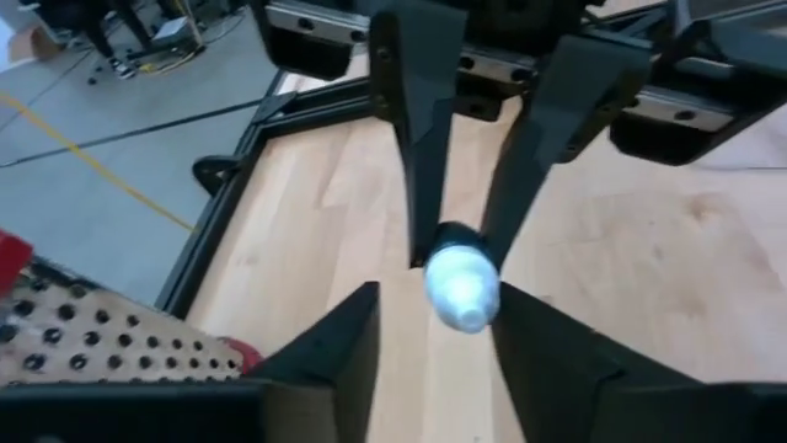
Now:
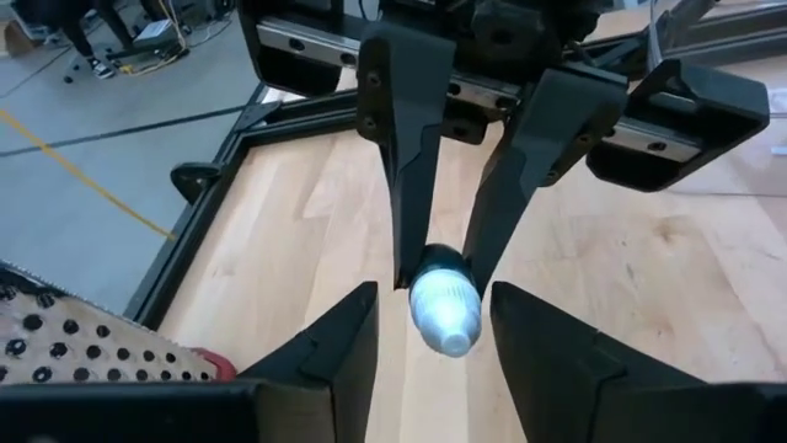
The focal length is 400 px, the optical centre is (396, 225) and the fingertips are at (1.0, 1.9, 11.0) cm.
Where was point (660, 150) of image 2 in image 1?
[689, 120]
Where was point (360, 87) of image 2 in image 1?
[372, 67]
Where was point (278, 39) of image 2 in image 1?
[287, 20]
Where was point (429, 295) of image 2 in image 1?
[444, 273]
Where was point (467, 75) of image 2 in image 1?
[481, 48]
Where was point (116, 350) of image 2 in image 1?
[146, 338]
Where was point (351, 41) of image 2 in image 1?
[360, 17]
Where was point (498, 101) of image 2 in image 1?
[514, 74]
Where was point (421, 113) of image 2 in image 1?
[432, 88]
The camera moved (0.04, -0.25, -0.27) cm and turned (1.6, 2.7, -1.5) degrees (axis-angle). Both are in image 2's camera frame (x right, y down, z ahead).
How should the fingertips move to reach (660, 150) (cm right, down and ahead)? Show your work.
In image 1: (689, 120)
Lens distortion: small
Corrected for the turn = (689, 120) rotated by (-1.6, -2.7, 1.5) degrees = (662, 142)
Shift in y = 142 − 150 = -8 px, too small to triangulate
Depth by eye ≈ 15.0 cm
Right of the camera = (x − centre x) × depth ÷ focal length = (660 − 396) × 15.0 ÷ 400 = 9.9 cm
Down from the camera = (y − centre y) × depth ÷ focal length = (150 − 225) × 15.0 ÷ 400 = -2.8 cm
From the fingertips = (right, down, depth) − fingertips = (9.9, -2.8, 15.0) − (1.0, 1.9, 11.0) = (8.9, -4.7, 4.0) cm
Between the fingers? no
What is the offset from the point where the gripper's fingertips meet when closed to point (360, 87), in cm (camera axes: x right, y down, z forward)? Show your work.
In image 1: (372, 67)
Lens distortion: small
Corrected for the turn = (372, 67) rotated by (-1.6, -2.7, 1.5) degrees = (357, 78)
Shift in y = 78 − 87 = -9 px, too small to triangulate
Depth by eye ≈ 14.0 cm
Right of the camera = (x − centre x) × depth ÷ focal length = (360 − 396) × 14.0 ÷ 400 = -1.3 cm
Down from the camera = (y − centre y) × depth ÷ focal length = (87 − 225) × 14.0 ÷ 400 = -4.8 cm
From the fingertips = (right, down, depth) − fingertips = (-1.3, -4.8, 14.0) − (1.0, 1.9, 11.0) = (-2.3, -6.7, 3.0) cm
Between the fingers? no
